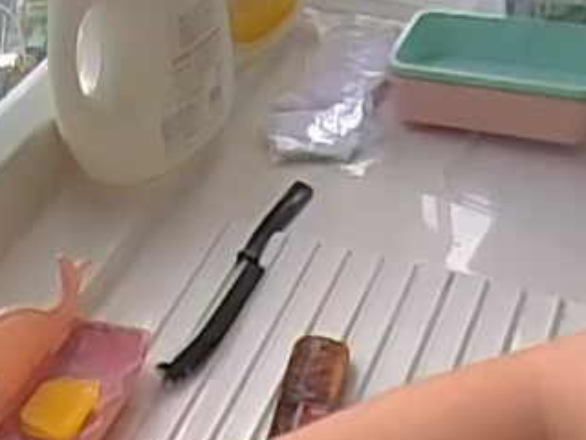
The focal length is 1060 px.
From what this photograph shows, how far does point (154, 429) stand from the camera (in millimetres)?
696

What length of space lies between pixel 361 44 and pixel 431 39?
0.063 m

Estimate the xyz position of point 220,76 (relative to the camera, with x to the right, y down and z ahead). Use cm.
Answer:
(-6.0, -12.0, 88.0)

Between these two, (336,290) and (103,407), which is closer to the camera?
(103,407)

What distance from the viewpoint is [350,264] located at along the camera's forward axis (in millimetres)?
784

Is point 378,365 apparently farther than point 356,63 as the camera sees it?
No

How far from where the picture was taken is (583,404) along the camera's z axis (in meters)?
0.364

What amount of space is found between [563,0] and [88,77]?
449mm

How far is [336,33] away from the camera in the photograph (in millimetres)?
995

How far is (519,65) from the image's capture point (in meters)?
0.987

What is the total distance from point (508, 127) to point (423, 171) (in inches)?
2.98

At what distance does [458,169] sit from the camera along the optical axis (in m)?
0.887

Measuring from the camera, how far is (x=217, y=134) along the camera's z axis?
0.885 meters

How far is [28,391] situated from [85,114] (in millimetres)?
219

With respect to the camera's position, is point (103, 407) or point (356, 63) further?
point (356, 63)

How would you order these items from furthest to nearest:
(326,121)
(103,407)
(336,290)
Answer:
(326,121) → (336,290) → (103,407)

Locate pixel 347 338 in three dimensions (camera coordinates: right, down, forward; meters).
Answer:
(0.036, 0.080, 0.742)

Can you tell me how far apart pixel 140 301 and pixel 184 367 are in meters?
0.111

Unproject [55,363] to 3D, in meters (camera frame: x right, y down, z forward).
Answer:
(-0.163, 0.099, 0.723)

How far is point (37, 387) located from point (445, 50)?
0.478 m

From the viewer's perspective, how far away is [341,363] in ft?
2.328

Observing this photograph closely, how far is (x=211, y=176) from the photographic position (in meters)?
0.871

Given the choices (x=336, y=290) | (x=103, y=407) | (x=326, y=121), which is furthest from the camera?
(x=326, y=121)
